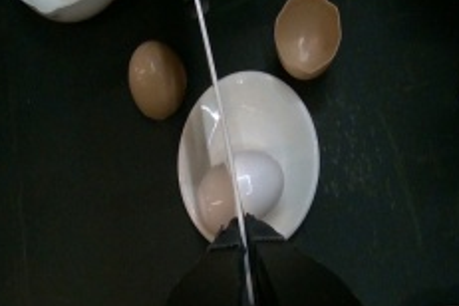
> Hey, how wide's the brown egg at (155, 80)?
About 4.2 centimetres, judging by the image.
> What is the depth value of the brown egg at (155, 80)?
I'd say 22.6 centimetres.
